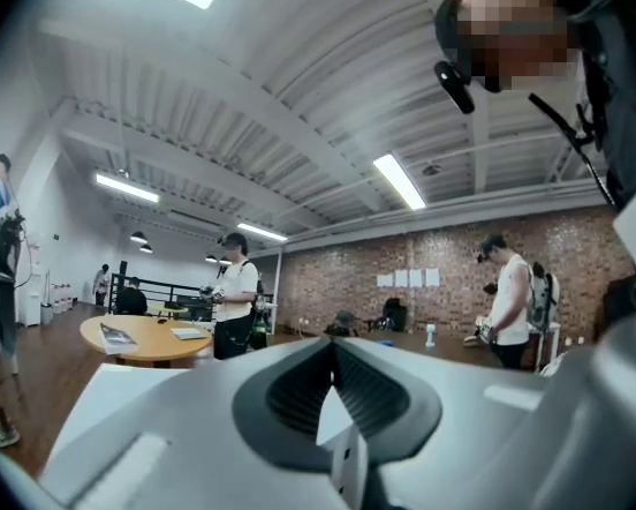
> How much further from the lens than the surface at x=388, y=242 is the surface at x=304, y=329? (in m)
0.97 meters
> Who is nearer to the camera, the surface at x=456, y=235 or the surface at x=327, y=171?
The surface at x=327, y=171
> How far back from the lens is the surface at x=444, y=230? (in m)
2.46 meters
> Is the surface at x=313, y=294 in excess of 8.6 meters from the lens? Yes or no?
No
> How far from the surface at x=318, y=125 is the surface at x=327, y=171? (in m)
0.54 meters
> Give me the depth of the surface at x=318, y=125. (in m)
1.63 meters
